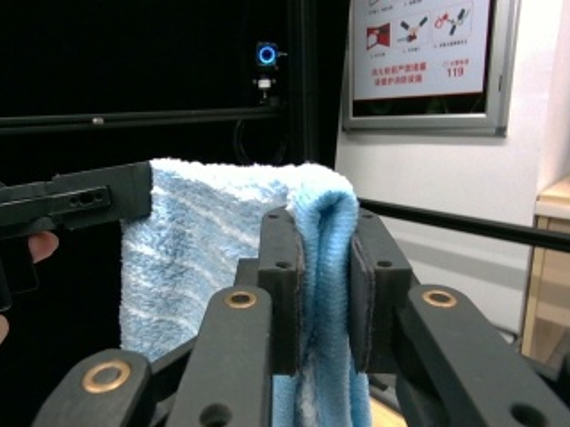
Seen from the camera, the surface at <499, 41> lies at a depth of 1134 mm.
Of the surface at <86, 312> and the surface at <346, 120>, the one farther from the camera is the surface at <346, 120>.
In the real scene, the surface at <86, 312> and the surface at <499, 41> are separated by 1492 mm, point to point.
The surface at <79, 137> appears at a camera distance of 1032 mm.
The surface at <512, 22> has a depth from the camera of 1103 mm.
